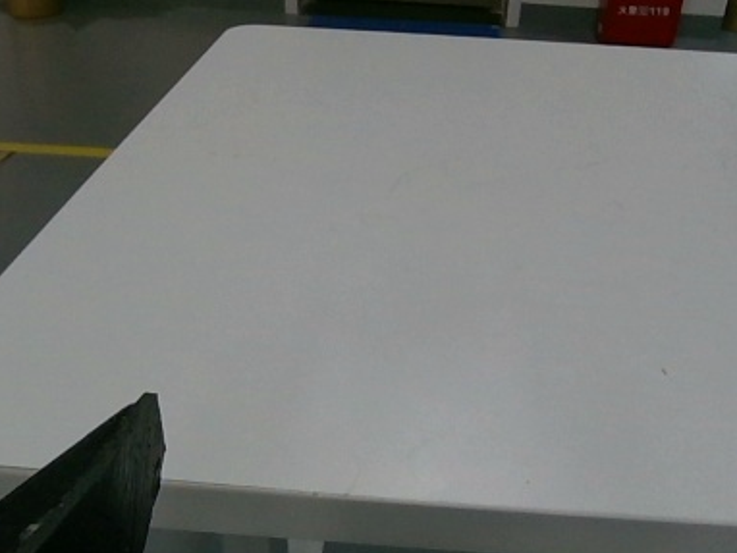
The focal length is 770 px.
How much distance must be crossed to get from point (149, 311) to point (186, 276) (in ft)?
0.111

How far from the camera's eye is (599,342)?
34.9 cm

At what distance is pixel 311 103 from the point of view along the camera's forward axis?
62.1cm

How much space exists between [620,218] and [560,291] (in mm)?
101

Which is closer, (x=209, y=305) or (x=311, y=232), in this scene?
(x=209, y=305)

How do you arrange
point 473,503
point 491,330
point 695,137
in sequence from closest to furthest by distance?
point 473,503
point 491,330
point 695,137

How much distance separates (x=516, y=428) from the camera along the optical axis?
0.976 feet

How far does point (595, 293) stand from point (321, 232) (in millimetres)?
153

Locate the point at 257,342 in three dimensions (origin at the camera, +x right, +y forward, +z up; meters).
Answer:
(-0.049, 0.344, -0.029)

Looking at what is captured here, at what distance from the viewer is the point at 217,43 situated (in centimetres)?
76.7

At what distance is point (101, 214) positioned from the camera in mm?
444

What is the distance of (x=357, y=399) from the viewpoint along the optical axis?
311 mm

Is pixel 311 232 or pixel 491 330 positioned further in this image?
pixel 311 232

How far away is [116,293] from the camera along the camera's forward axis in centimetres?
37.4

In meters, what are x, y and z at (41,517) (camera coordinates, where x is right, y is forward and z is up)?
(-0.032, 0.077, -0.024)

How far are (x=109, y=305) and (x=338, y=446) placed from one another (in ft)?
0.473

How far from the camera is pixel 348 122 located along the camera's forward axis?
585 millimetres

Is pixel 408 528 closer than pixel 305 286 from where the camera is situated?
Yes

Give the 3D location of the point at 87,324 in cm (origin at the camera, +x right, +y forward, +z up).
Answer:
(-12.6, 35.1, -2.2)

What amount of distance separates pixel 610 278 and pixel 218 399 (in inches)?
8.32

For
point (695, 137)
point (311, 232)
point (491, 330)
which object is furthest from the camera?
point (695, 137)

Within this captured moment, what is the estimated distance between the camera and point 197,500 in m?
0.273

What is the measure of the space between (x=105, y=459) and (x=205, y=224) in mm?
360
